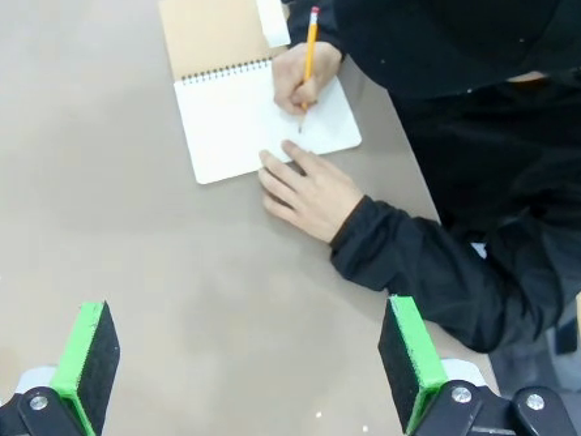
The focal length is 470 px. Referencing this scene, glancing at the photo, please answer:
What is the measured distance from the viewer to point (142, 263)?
0.532m

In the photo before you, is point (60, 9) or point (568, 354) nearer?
point (60, 9)

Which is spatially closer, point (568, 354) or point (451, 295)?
point (451, 295)

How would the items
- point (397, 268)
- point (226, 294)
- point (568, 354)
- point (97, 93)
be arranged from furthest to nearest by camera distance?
point (568, 354)
point (97, 93)
point (226, 294)
point (397, 268)

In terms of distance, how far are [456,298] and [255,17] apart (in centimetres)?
44.7

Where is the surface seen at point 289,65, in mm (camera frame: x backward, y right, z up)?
(-546, -2, 181)

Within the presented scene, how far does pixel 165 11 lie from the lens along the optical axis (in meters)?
0.605

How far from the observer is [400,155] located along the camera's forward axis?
593 millimetres

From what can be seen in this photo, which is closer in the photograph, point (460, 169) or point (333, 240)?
point (333, 240)

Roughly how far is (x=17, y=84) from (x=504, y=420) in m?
0.674

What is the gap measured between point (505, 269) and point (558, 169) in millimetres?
130

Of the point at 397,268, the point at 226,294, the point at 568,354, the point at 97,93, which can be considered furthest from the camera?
the point at 568,354

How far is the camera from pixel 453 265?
50.6cm

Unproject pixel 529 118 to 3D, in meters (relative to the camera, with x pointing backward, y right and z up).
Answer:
(-0.477, 0.267, 0.110)

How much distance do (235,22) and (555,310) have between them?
21.77 inches

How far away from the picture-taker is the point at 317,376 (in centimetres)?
52.4

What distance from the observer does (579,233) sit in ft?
1.460

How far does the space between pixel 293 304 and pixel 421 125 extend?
296mm

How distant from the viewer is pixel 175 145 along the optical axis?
1.856 feet

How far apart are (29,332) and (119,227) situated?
0.564ft

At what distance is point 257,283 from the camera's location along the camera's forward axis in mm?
541

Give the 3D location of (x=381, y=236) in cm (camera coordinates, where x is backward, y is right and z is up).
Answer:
(-50.6, 9.9, -2.1)

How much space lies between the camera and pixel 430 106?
610mm
